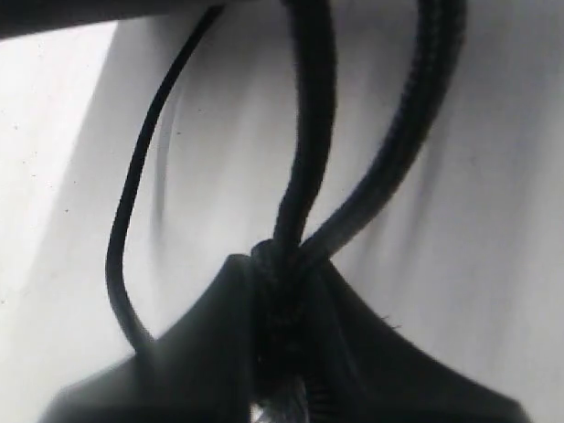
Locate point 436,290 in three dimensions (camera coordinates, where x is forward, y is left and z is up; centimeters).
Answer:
(21.0, -7.1, -3.7)

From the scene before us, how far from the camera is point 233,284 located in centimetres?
9.7

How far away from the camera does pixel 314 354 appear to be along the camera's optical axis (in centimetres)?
9.5

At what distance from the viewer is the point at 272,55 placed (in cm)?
25.0

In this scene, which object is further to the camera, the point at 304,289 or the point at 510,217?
the point at 510,217

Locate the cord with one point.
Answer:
(309, 128)

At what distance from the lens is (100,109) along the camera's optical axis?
273mm

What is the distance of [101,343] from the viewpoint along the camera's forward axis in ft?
0.813

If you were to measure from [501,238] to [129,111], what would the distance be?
0.698ft

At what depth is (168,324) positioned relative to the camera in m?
0.239

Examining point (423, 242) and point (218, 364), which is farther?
point (423, 242)

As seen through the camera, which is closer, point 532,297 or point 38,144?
point 532,297

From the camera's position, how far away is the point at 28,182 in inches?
10.86

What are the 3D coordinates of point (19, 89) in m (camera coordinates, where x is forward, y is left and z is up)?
(0.290, 0.169, 0.079)

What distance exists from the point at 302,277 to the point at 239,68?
6.92 inches

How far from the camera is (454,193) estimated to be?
0.215m

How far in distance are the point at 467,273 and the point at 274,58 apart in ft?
0.495

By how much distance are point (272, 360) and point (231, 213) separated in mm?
137
